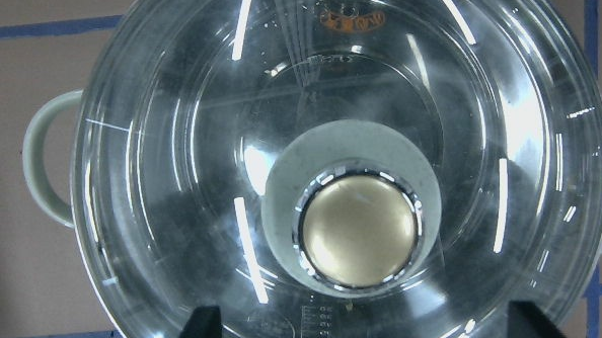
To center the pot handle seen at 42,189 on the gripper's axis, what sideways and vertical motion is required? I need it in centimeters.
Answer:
Go 15.0 centimeters left and 2.8 centimeters up.
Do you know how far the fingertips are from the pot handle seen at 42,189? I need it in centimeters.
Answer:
The pot handle seen at 42,189 is 16.8 centimeters away.
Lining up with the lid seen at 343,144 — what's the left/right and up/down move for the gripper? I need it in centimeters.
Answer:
Roughly 0.6 centimeters left and 5.6 centimeters up.
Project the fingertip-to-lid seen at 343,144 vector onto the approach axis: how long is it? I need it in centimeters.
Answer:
1.5 centimeters forward.
